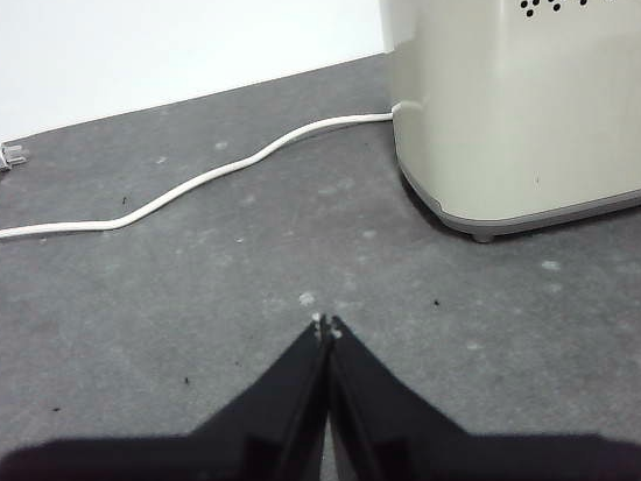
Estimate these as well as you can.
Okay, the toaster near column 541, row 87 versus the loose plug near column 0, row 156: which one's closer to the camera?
The toaster sits closer.
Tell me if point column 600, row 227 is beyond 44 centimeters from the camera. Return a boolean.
false
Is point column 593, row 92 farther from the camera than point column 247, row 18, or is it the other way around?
That's point column 247, row 18.
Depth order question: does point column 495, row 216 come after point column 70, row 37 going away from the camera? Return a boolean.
false
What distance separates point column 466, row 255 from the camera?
Looks like 33.6 centimeters.
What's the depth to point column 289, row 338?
I'd estimate 30.8 centimeters.
